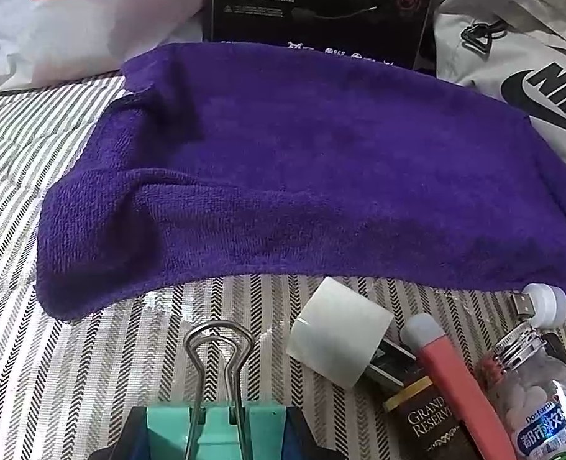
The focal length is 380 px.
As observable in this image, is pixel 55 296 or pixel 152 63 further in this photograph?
pixel 152 63

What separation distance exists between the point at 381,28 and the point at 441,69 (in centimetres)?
8.6

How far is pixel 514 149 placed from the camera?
308 mm

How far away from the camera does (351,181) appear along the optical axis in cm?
21.4

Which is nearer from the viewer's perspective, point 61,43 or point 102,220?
point 102,220

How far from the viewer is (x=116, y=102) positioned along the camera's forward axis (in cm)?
17.3

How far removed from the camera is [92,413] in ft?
0.347

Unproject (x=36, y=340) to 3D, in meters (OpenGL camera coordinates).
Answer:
(-0.095, -0.039, -0.121)

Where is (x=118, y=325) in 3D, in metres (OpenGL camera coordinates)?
(-0.063, -0.035, -0.133)

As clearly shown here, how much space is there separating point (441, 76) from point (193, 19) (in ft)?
0.865

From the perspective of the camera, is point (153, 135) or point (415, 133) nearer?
point (153, 135)

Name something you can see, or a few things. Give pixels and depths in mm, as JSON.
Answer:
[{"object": "mint-green binder clip", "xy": [215, 442], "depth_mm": 95}]

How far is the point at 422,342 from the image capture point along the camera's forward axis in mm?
139

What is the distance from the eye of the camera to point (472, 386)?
125 mm

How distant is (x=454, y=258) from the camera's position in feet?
0.527

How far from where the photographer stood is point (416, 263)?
16.2 cm

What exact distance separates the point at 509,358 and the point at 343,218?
86 millimetres

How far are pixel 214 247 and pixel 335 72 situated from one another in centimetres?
21.9
